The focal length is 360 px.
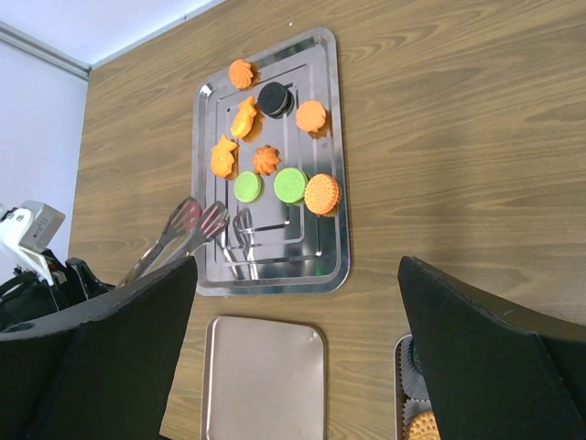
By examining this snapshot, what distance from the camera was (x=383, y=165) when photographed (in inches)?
16.08

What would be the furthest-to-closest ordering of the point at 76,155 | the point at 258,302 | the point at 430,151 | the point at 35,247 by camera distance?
the point at 76,155 > the point at 258,302 > the point at 430,151 > the point at 35,247

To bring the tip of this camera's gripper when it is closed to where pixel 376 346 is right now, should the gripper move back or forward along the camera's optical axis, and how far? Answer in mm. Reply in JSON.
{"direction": "forward", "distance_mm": 235}

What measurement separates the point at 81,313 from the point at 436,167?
0.364 meters

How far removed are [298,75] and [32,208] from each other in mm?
351

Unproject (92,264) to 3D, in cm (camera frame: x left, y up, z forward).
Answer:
(40.9, -8.5, 70.8)

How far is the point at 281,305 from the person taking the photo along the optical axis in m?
0.457

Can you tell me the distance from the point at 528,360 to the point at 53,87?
1006mm

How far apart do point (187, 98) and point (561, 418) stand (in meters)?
0.651

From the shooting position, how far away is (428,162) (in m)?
0.381

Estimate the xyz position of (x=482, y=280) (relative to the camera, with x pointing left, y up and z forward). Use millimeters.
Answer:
(-176, -56, 339)

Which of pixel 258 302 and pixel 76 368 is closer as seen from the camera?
pixel 76 368

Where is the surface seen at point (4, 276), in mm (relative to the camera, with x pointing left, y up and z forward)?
(596, -111, 719)

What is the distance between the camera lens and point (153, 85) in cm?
67.7

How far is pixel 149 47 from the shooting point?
70.3cm

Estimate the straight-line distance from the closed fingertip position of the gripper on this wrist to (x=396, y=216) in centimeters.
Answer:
26.8

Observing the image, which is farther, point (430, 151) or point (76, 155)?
point (76, 155)

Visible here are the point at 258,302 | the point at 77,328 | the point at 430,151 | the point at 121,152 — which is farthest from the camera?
the point at 121,152

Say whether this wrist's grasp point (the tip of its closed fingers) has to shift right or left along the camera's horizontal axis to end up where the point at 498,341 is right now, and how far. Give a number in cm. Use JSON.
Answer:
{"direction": "right", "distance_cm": 4.6}

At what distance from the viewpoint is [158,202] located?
61.9 cm

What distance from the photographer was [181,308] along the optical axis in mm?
129

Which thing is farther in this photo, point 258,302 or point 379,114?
point 258,302

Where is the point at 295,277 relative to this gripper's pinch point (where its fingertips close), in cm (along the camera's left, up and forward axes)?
(0.1, -5.3, 30.0)

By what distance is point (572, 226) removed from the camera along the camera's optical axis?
0.307 meters

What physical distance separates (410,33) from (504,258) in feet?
0.896

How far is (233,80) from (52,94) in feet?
1.759

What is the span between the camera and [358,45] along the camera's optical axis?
0.448m
